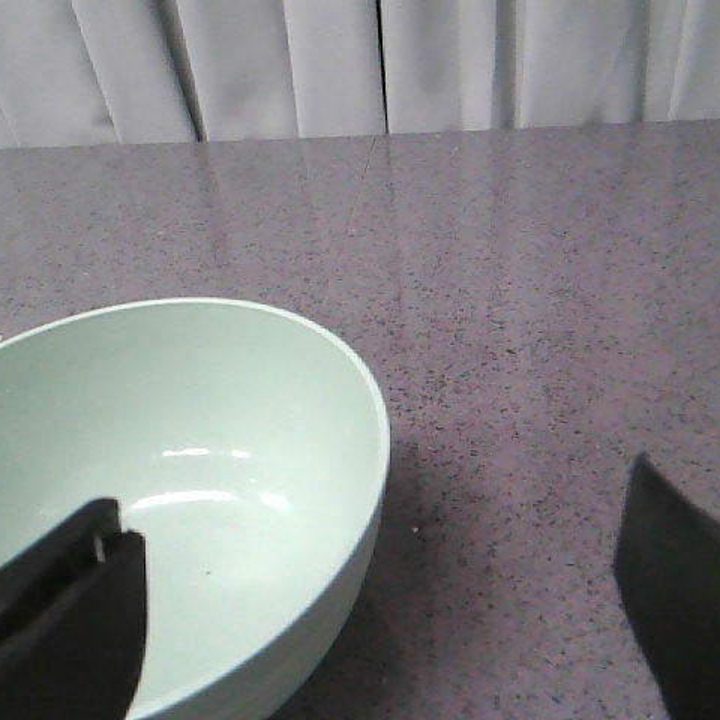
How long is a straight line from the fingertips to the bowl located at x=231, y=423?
Around 24.1 cm
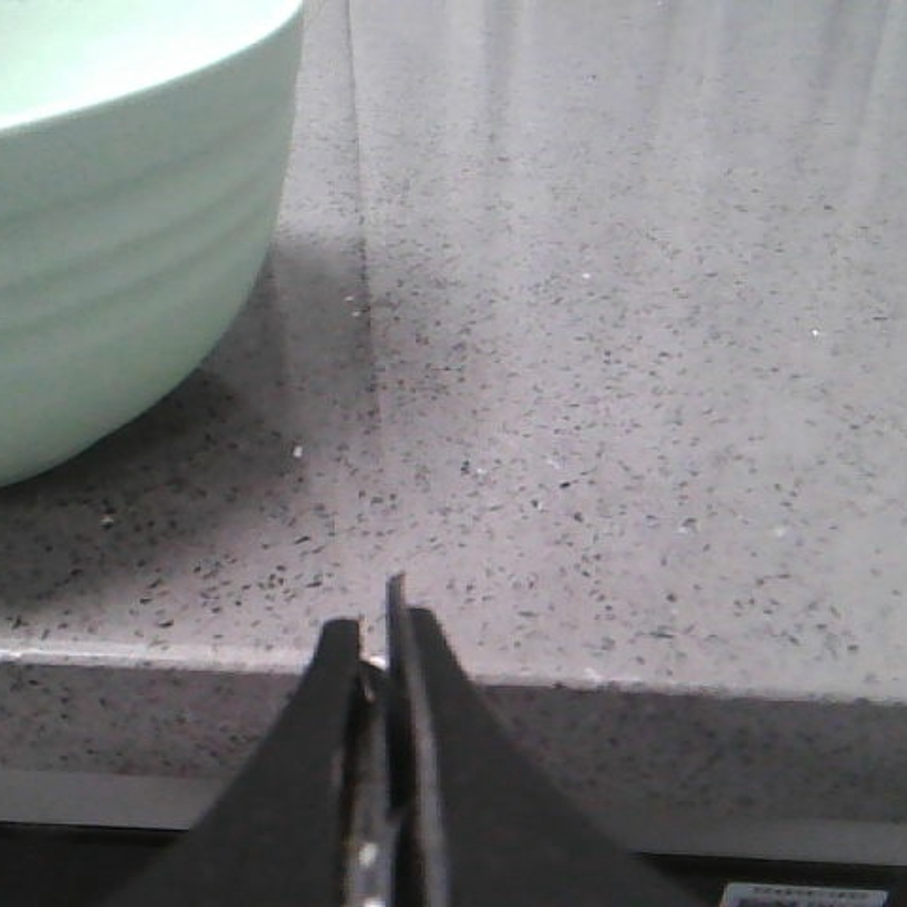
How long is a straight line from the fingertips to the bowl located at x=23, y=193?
Around 9.3 cm
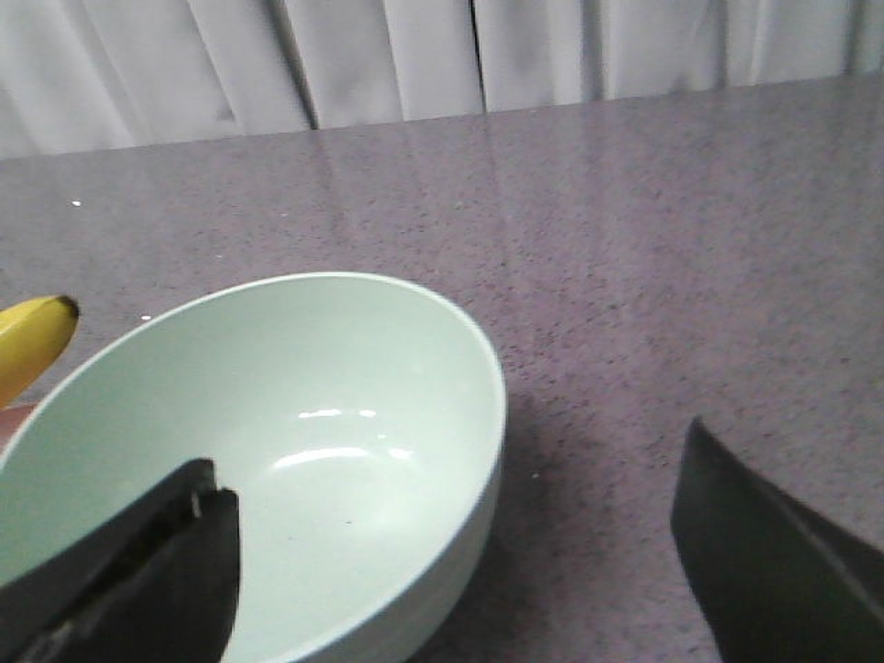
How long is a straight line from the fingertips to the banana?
Around 27.4 cm
